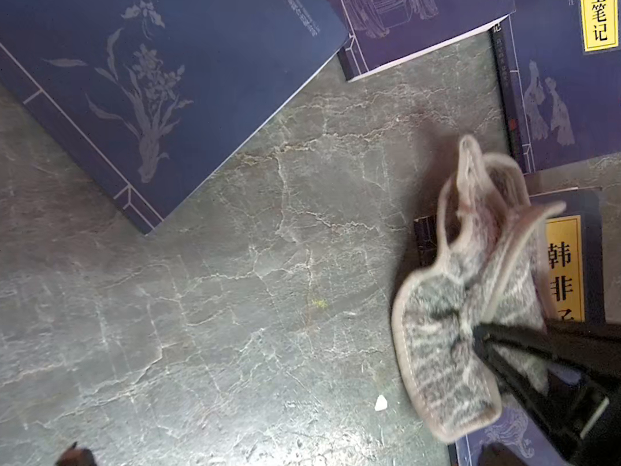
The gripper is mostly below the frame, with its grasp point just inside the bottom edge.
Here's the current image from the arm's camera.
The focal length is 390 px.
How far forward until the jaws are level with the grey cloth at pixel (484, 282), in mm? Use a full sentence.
For the fingertips to be even with the grey cloth at pixel (484, 282), the arm must advance 122 millimetres.
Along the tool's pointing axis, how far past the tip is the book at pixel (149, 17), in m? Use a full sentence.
Counting only the direction the gripper points, the book at pixel (149, 17) is ahead of the jaw tips by 0.137 metres.
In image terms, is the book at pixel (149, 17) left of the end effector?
yes
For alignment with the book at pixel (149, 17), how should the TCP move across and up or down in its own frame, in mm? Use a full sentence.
The in-plane displacement from the gripper axis to the book at pixel (149, 17) amounts to 62 millimetres to the left and 94 millimetres up.
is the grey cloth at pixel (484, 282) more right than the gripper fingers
yes
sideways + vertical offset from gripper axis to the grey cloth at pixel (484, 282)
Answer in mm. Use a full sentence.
To line the gripper up with the grey cloth at pixel (484, 282) in its own frame, it should move 109 millimetres to the right and 27 millimetres down.
